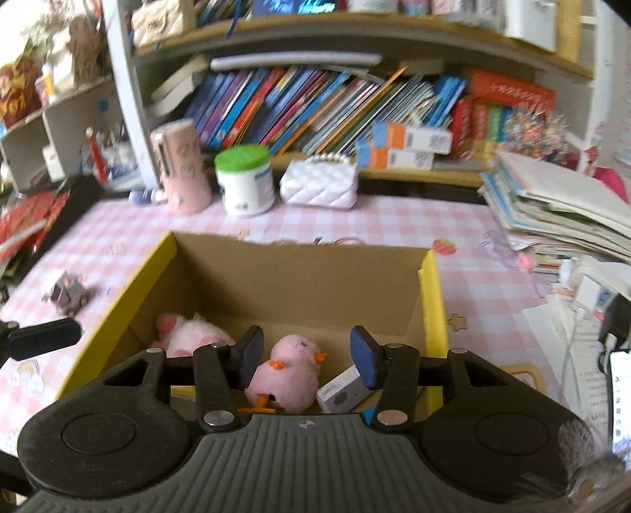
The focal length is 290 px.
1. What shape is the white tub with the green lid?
Cylindrical
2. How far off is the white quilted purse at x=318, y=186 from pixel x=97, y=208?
Around 555 millimeters.
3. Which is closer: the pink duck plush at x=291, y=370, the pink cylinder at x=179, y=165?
The pink duck plush.
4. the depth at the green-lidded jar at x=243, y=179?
Depth: 444 millimeters.
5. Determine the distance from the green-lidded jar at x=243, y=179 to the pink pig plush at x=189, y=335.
Approximately 287 millimeters.
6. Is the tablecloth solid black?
No, it has a pink and white checked pattern.
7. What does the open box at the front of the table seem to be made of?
It seems to be made of cardboard.
